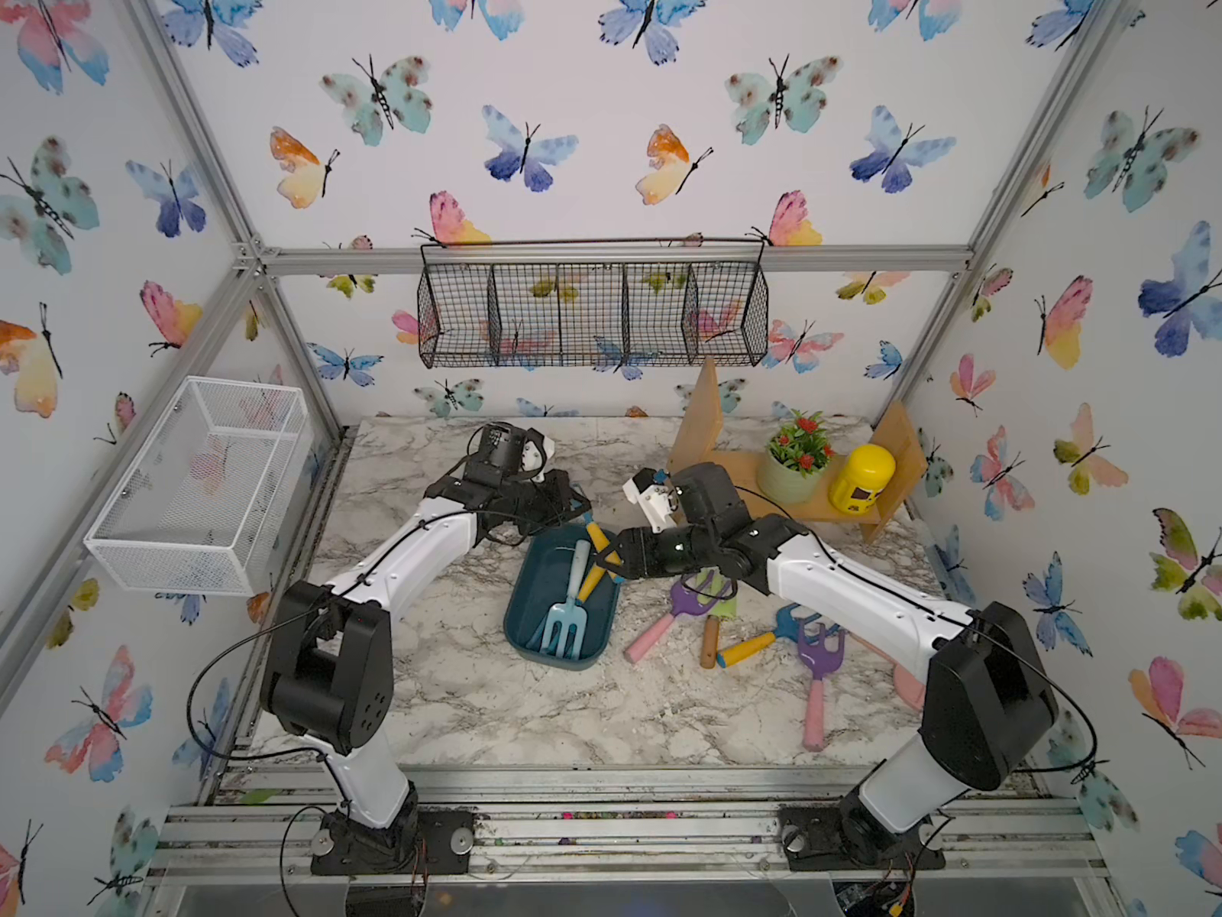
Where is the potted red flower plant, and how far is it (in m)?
(803, 432), 0.901 m
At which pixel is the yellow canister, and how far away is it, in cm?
(868, 469), 92.1 cm
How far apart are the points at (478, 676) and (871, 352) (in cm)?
94.8
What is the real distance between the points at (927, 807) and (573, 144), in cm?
93.8
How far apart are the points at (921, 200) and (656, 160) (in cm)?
42.2
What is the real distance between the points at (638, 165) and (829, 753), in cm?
91.4
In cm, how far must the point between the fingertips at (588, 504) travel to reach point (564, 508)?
11.4
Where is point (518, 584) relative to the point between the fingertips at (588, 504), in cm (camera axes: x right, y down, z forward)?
-11.1, 12.9, 4.8
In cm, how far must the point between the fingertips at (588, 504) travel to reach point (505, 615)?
21.5
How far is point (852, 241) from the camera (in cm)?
96.0
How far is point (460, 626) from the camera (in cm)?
94.7
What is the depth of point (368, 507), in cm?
110.8
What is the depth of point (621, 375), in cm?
119.4
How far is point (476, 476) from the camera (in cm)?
70.9
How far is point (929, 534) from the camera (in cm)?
110.1
